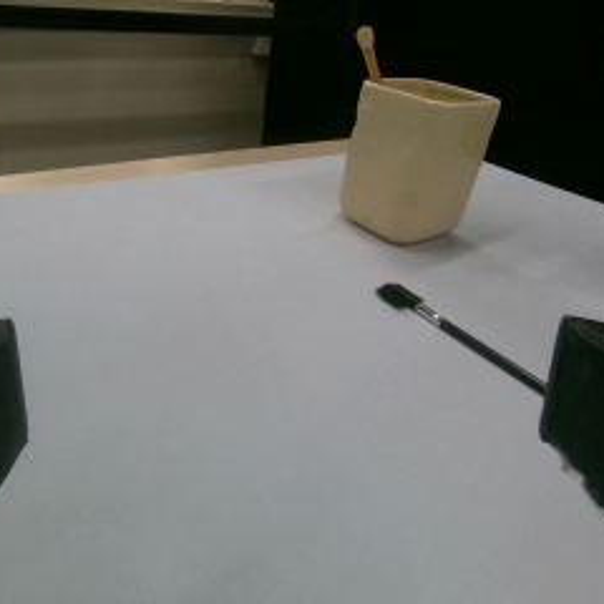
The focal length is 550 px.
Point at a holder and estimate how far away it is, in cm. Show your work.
Location: (416, 157)
Edges: (350, 146), (477, 177)
Apparent span = sqrt((477 - 350)^2 + (177 - 146)^2) = 131 px
Physical span ≈ 10.0 cm
Distance from the camera = focal length * physical span / apparent span = 550 * 10.0 / 131 = 42.0 cm
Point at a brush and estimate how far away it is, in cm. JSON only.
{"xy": [449, 330], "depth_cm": 32.8}
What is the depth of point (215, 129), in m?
1.841
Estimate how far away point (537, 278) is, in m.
0.405
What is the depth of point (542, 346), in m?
0.327
